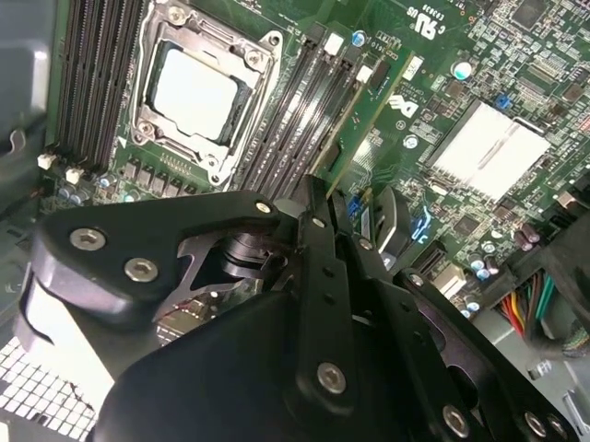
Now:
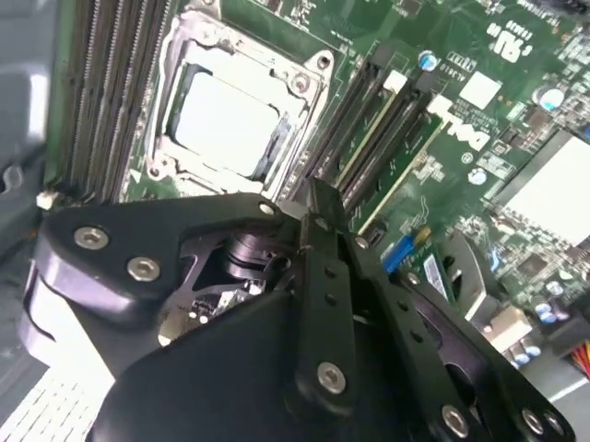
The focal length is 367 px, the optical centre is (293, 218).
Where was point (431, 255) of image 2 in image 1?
[367, 208]
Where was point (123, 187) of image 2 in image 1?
[112, 152]
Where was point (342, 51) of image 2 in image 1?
[289, 30]
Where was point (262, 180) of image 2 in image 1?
[227, 144]
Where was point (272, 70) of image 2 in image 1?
[231, 47]
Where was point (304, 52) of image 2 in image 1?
[258, 32]
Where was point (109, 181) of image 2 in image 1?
[99, 147]
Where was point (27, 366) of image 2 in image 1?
hidden
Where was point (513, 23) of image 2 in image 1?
[427, 6]
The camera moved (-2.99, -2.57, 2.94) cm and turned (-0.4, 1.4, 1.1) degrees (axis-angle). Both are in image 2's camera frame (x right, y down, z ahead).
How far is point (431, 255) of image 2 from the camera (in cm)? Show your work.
Match in image 1: (367, 208)
Lens distortion: small
Without the rotation = (367, 208) rotated by (0.4, -1.4, -1.1) degrees = (357, 204)
Disparity in x = 357 - 431 = -74 px
Pixels from centre = 357 - 293 = 64 px
Depth = (focal length × move right - pixels from centre × move ahead) / disparity = (367 × (-2.99) - 64 × 2.94) / (-74) = (-1097.33 - 188.16) / (-74) = -1285.49 / (-74) = 17.4 cm
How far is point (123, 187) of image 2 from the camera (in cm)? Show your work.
Match in image 1: (112, 152)
Lens distortion: small
Without the rotation = (112, 152) rotated by (0.4, -1.4, -1.1) degrees = (99, 152)
Disparity in y = 152 - 187 = -35 px
Pixels from centre = 152 - 218 = -66 px
Depth = (focal length × move down - pixels from centre × move ahead) / disparity = (367 × (-2.57) - (-66) × 2.94) / (-35) = (-943.19 - (-194.04)) / (-35) = -749.15 / (-35) = 21.4 cm
